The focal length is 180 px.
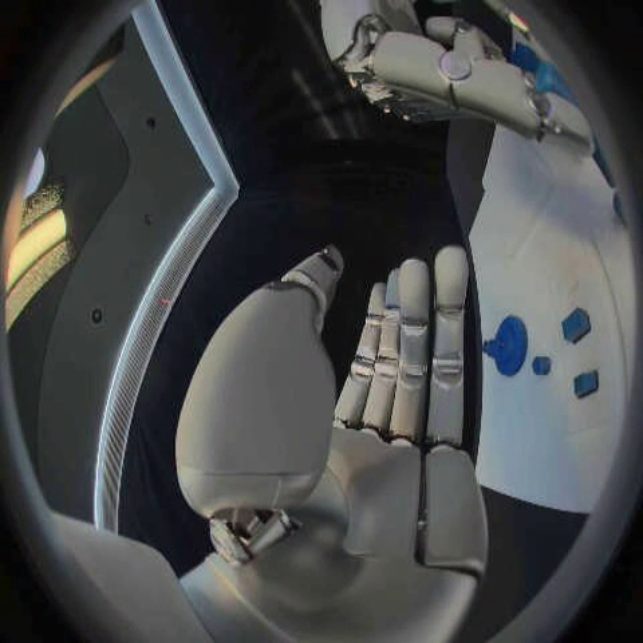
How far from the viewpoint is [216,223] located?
1285mm

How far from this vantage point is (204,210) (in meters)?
1.190

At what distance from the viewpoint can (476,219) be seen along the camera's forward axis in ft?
0.892

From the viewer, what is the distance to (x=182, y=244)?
42.25 inches

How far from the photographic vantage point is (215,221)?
4.196 feet
